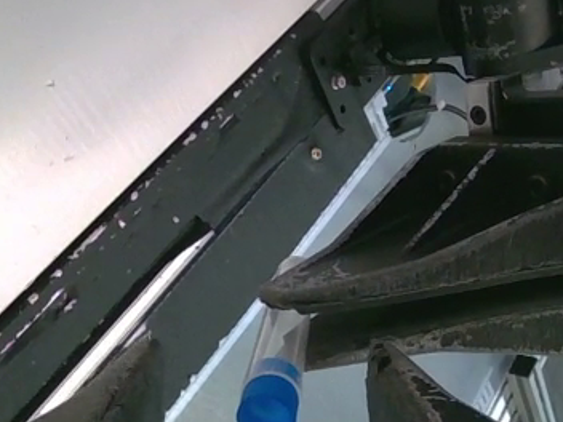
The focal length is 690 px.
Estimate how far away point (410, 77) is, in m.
0.570
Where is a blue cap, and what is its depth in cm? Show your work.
Pixel: (266, 413)
Endpoints: (237, 409), (296, 409)
Size in the image = 296 - 237 = 59 px
Real size ~ 1.2 cm
Distance from the camera = focal length * real size / size in the image = 690 * 1.2 / 59 = 14.0 cm
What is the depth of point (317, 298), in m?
0.172
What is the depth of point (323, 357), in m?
0.176
